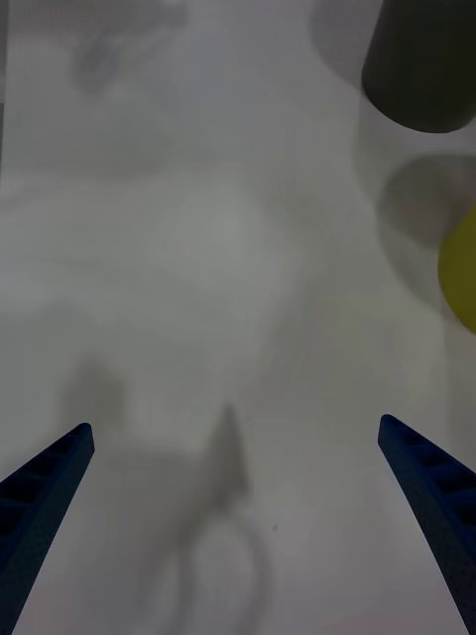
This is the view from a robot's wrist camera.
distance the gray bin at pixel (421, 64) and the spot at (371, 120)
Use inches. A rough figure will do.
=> Straight line: 3 in.
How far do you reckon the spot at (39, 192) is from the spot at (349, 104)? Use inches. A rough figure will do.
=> approx 15 in
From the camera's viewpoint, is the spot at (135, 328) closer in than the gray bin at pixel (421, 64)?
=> yes
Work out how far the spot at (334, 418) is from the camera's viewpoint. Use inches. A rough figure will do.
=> About 13 in.
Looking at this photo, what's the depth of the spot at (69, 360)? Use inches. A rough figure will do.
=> It's 13 in away.
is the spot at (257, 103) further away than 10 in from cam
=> yes
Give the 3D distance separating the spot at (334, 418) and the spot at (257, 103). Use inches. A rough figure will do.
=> roughly 15 in
